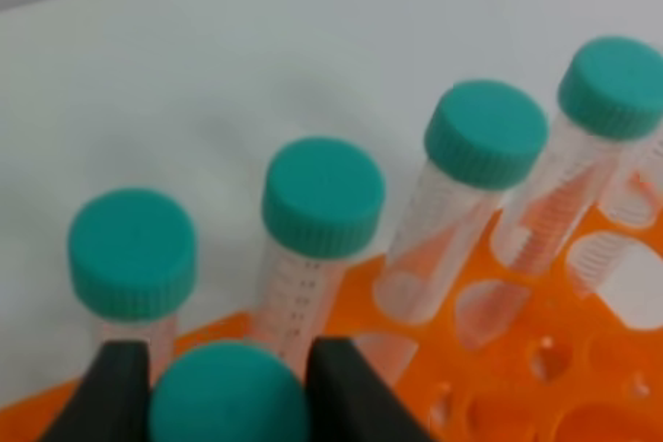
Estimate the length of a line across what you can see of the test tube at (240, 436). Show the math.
True size ≈ 1.9 cm
Endpoints: (149, 436), (308, 436)
Apparent size = 308 - 149 = 159 px
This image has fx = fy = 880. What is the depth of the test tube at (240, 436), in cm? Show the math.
Depth = focal length × true size / apparent size = 880 × 1.9 / 159 = 10.5 cm
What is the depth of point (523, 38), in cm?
37.9
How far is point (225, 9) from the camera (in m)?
0.377
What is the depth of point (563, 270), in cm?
22.9
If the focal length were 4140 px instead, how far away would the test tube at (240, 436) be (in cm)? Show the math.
Depth = focal length × true size / apparent size = 4140 × 1.9 / 159 = 49.5 cm
